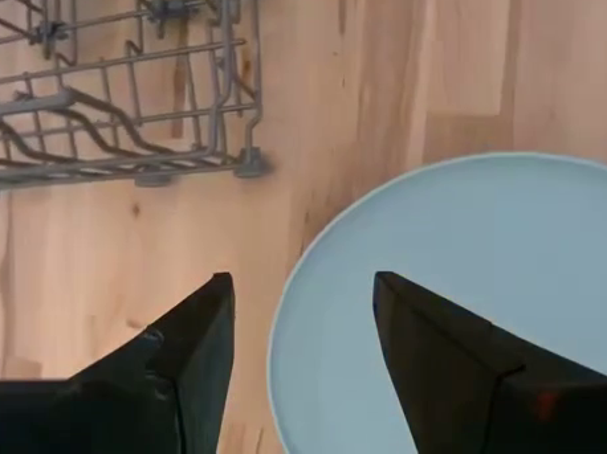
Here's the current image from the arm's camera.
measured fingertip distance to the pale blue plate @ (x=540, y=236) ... 21 centimetres
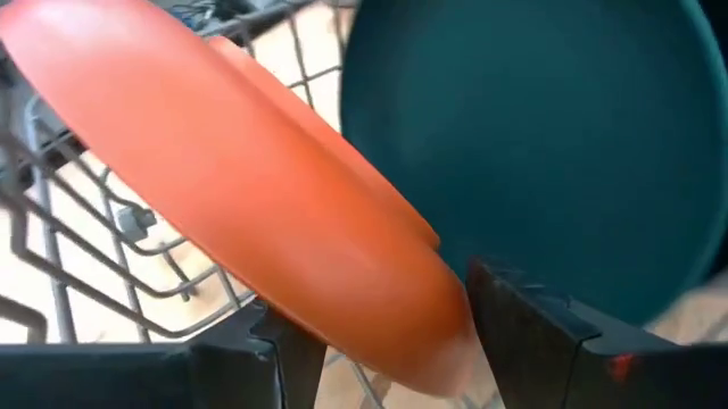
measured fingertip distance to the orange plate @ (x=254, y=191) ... 6 centimetres
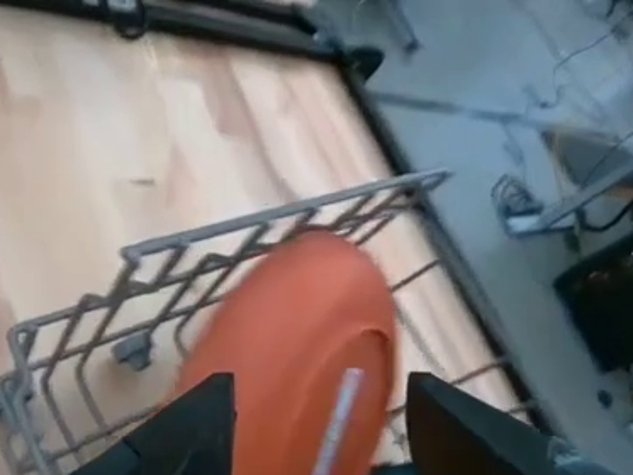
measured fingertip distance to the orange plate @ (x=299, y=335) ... 12 centimetres
